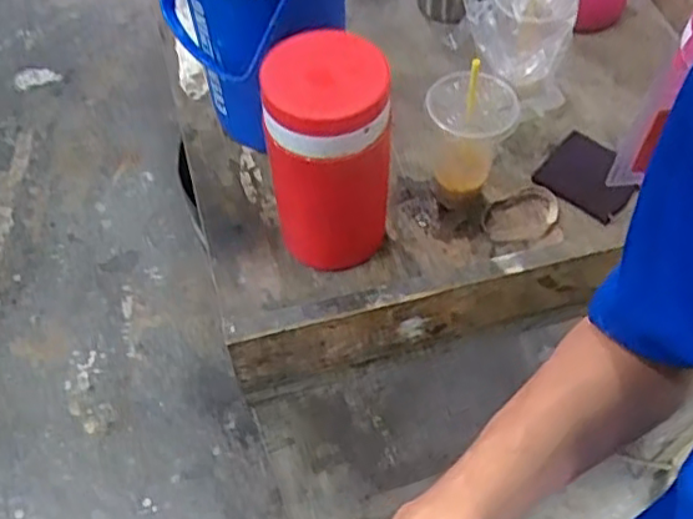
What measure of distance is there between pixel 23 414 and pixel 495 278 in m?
1.26

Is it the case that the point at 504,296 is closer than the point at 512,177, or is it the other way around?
the point at 504,296

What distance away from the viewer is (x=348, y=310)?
0.70 m

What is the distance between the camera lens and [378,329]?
2.399ft

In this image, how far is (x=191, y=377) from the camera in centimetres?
165.7

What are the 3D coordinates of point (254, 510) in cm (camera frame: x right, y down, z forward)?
(-18.5, 50.7, 149.2)

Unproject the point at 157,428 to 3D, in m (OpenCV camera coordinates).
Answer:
(-0.411, 0.368, 1.609)

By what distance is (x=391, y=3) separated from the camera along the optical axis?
1.05m

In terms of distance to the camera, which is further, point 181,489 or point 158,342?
point 158,342

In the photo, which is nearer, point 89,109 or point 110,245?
point 110,245

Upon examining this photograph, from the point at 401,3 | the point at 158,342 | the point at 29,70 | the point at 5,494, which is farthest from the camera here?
the point at 29,70

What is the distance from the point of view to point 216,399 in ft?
5.36

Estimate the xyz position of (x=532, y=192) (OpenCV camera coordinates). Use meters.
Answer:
(0.216, -0.077, 0.856)

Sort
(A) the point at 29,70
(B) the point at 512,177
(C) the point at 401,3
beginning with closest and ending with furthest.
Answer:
(B) the point at 512,177
(C) the point at 401,3
(A) the point at 29,70

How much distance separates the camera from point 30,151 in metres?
2.02

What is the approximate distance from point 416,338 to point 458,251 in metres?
0.12

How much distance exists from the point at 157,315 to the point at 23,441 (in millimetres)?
394

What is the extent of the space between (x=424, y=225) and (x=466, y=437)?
0.96 meters

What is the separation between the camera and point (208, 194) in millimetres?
847

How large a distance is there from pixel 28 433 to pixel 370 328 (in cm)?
114.7

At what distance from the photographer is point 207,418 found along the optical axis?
1619 mm

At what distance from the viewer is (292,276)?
0.81m

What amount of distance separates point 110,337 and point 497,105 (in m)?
1.26
